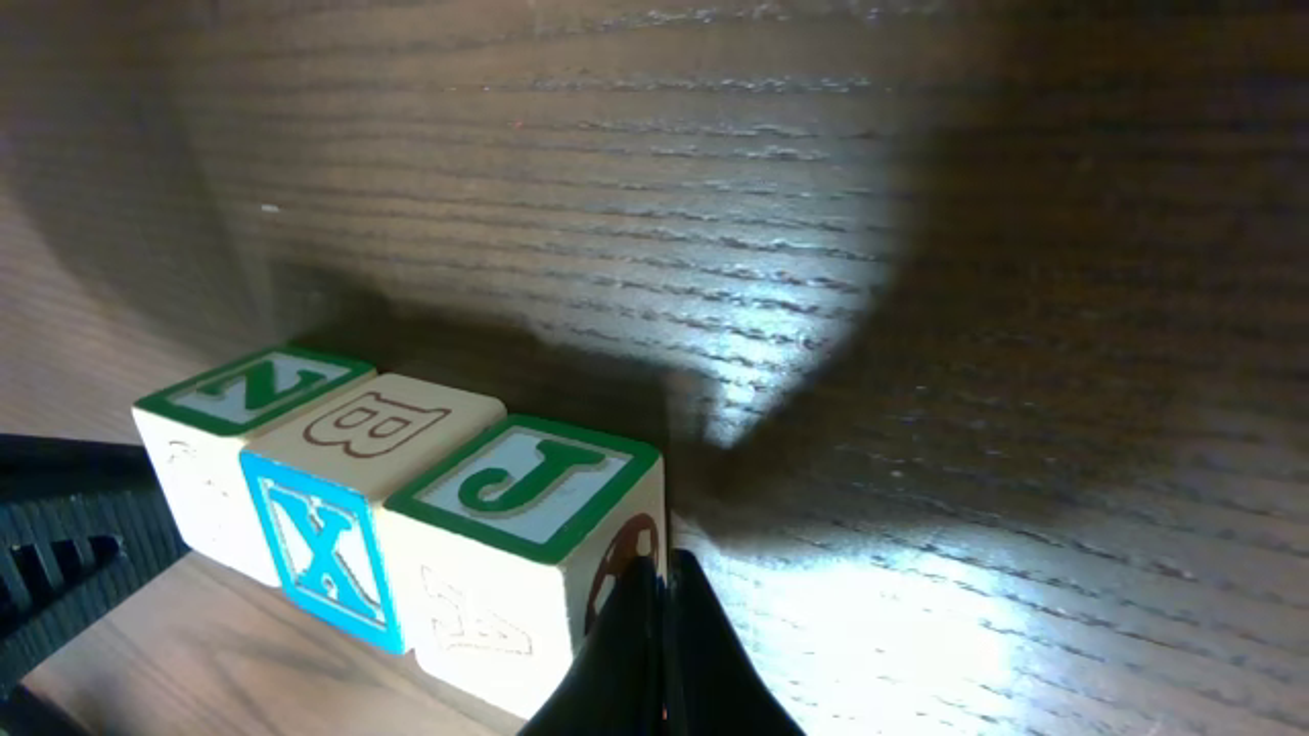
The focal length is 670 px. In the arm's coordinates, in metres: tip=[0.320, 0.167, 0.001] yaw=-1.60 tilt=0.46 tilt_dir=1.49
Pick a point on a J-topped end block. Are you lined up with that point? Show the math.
J-topped end block: at (512, 536)
Going straight down, the gripper lands at: (686, 552)
Error right in the image ≈ -0.013 m
Error up in the image ≈ 0.017 m
Image right, in the arm's axes = (cos(yaw), sin(yaw)) = (cos(-1.60), sin(-1.60)) = (-0.029, -1.000)
Image up, in the arm's axes = (-sin(yaw), cos(yaw)) = (1.000, -0.029)
Move = error right × image right + error up × image up = -0.013 × (-0.029, -1.000) + 0.017 × (1.000, -0.029) = (0.017, 0.013) m
New position = tip + move = (0.320, 0.167) + (0.017, 0.013) = (0.337, 0.180) m
Length of the move = √(0.017² + 0.013²) = 0.021 m
Lined up (within 0.02 m)? 0.021 ≥ 0.02, so no
